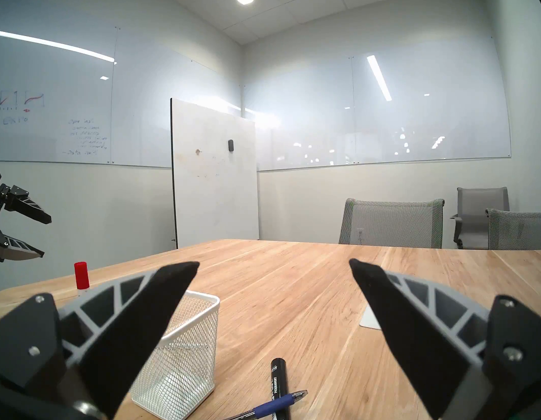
the spot at pixel 463,59 depth (from camera) - 1.94m
range to the spot at pixel 244,322 - 0.42m
the spot at pixel 275,155 or the spot at pixel 482,194 farther away - The spot at pixel 275,155
distance from camera to the spot at pixel 286,219 - 3.12m
direct distance the spot at pixel 463,177–the spot at pixel 482,194 - 0.25m
the spot at pixel 179,51 camera depth - 2.37m
depth at the spot at pixel 463,177 - 2.07m
